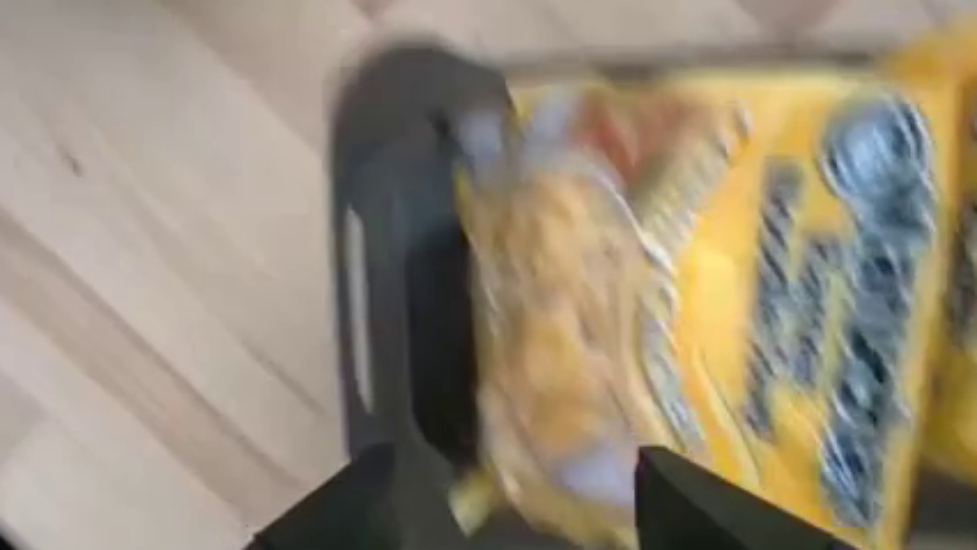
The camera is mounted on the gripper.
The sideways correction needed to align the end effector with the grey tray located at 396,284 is 0.035 meters left.
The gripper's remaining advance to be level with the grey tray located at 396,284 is 0.170 meters.
